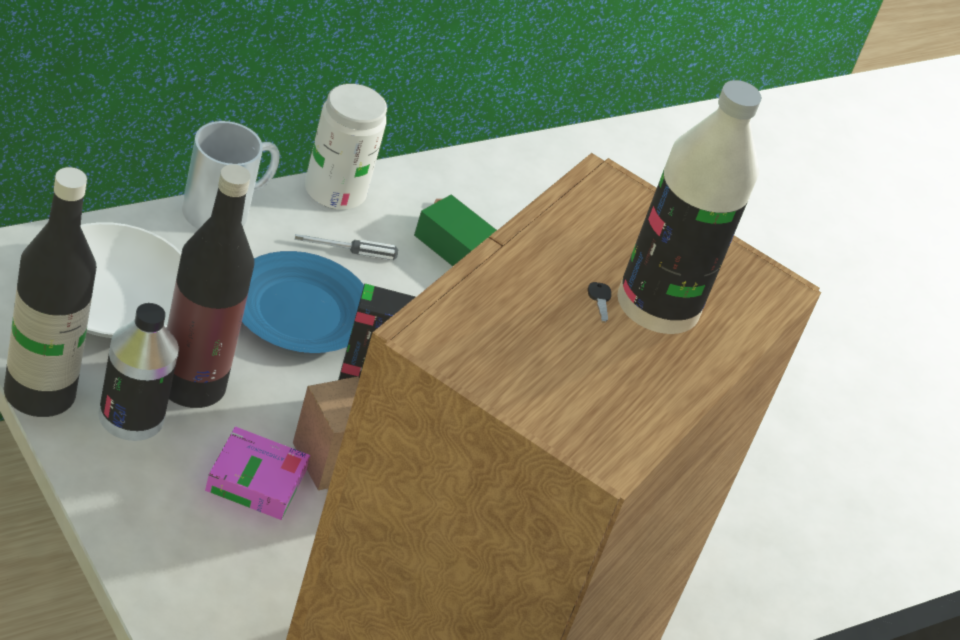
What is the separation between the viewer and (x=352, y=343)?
2.368 meters

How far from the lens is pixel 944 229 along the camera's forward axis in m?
2.965

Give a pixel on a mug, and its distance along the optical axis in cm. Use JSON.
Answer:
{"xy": [219, 153], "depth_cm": 263.9}

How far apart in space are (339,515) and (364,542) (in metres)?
0.030

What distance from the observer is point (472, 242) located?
8.729ft

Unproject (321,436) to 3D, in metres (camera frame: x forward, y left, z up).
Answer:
(2.345, 0.165, -0.121)

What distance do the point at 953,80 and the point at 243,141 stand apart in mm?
1136

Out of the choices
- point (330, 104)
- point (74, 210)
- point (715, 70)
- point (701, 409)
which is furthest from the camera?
point (715, 70)

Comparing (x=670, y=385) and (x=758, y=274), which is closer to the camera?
(x=670, y=385)

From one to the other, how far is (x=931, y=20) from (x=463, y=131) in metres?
1.697

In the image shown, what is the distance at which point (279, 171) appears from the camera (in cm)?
325.9

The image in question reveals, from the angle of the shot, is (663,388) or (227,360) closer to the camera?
(663,388)

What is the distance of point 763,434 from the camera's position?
2600 millimetres

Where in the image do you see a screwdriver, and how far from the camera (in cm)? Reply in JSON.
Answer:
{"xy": [357, 247], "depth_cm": 264.6}

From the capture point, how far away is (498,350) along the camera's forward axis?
173.6 centimetres

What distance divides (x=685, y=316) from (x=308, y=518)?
0.688 metres

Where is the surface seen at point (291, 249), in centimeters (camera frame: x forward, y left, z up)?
(263.8, 22.1, 8.3)

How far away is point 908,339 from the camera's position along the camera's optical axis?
2.784 meters

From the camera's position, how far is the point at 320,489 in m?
2.376
